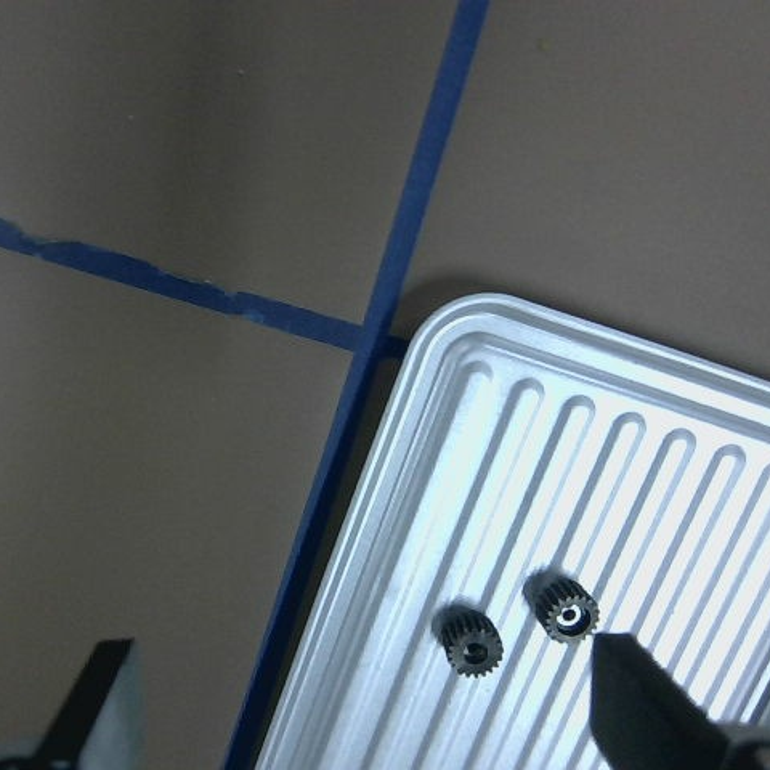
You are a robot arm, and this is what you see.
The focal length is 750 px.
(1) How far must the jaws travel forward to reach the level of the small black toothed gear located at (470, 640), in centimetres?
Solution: Estimated 12.3 centimetres.
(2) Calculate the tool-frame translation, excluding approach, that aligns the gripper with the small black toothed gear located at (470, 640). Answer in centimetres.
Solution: You'd move 5.2 centimetres right and 5.5 centimetres down.
